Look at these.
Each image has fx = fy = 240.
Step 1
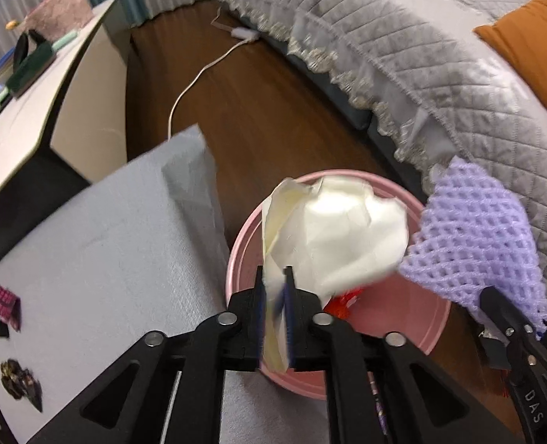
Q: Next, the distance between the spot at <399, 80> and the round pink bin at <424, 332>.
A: 0.388 metres
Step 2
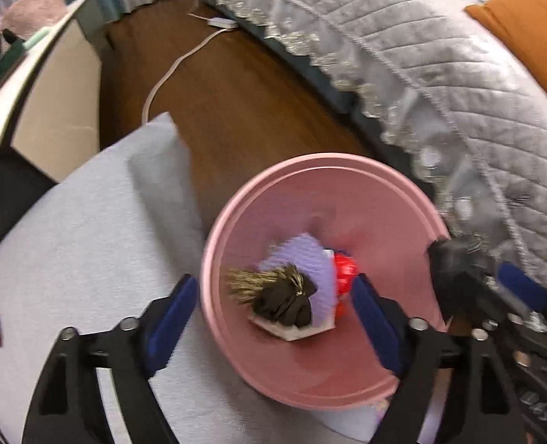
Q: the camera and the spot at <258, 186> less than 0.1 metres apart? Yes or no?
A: No
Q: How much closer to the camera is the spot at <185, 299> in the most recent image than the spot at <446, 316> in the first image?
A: 0.091 metres
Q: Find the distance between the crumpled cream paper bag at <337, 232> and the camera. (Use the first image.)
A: 0.152 metres
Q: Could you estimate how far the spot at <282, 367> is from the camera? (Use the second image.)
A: 0.223 metres
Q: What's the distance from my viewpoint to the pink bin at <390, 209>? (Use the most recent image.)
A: 0.253 metres
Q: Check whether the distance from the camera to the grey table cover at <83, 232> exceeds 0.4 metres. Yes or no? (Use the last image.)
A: No
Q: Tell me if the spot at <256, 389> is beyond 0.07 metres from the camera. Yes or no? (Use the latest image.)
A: Yes
